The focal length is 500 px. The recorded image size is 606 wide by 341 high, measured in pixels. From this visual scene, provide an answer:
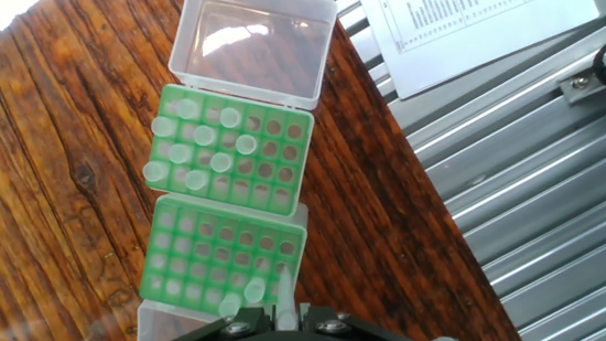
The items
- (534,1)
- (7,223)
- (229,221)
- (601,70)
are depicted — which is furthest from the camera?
(7,223)

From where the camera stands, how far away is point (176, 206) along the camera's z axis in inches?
15.75

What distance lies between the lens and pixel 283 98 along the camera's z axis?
0.410 meters

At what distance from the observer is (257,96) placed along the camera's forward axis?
0.421 m

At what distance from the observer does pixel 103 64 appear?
534 millimetres

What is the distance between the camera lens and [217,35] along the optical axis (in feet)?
1.581

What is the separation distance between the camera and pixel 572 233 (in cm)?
52.5

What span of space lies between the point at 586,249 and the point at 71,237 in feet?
1.808

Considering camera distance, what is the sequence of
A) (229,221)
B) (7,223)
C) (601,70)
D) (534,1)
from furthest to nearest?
(7,223) > (534,1) > (601,70) > (229,221)

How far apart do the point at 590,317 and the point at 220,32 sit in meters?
0.479

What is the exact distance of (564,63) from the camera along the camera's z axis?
0.515m

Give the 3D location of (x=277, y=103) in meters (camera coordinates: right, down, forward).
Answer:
(-0.022, -0.056, 0.418)

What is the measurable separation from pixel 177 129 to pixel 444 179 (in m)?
0.284

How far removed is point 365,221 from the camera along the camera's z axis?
530 millimetres

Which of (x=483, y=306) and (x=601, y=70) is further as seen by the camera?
(x=483, y=306)

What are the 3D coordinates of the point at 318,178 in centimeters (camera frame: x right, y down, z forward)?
(1.7, 0.8, 53.0)

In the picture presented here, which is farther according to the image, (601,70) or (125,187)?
(125,187)

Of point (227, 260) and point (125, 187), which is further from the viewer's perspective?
point (125, 187)

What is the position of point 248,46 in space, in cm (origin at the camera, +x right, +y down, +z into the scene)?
(-5.5, -12.5, 50.6)

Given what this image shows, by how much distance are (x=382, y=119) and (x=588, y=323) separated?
30.5 cm

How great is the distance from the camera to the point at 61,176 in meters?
0.542

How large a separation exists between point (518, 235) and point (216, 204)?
32.4cm

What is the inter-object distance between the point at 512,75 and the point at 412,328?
28.3 centimetres
